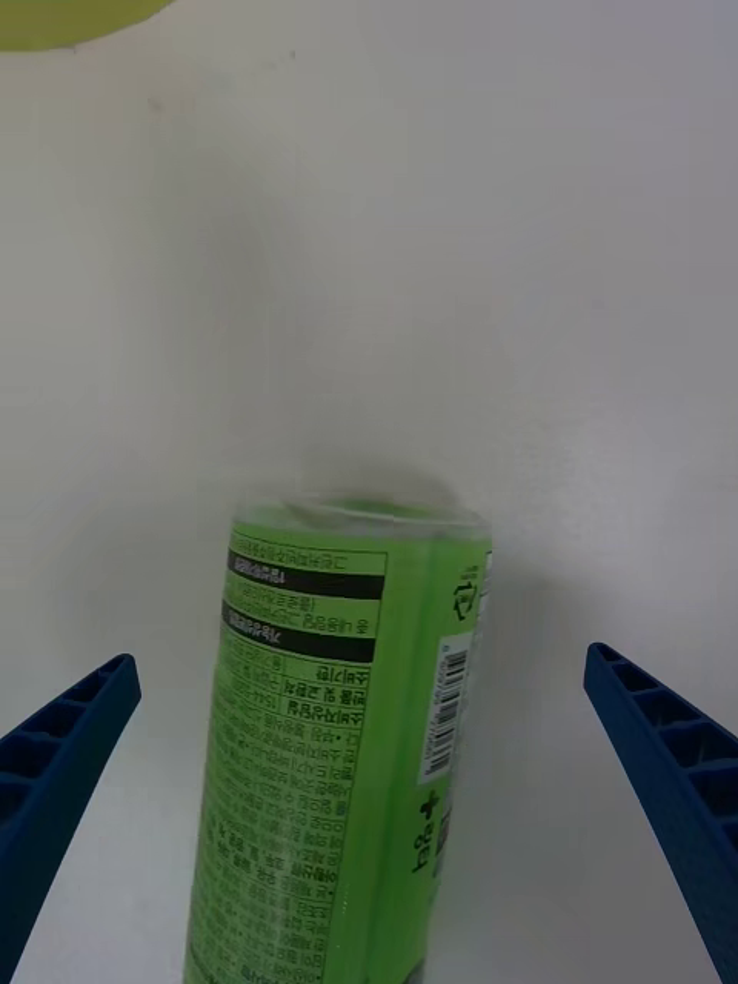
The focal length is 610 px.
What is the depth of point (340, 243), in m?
0.17
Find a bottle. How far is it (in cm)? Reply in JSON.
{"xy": [346, 740], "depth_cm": 12.2}
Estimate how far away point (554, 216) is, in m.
0.17
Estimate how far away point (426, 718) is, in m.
0.13
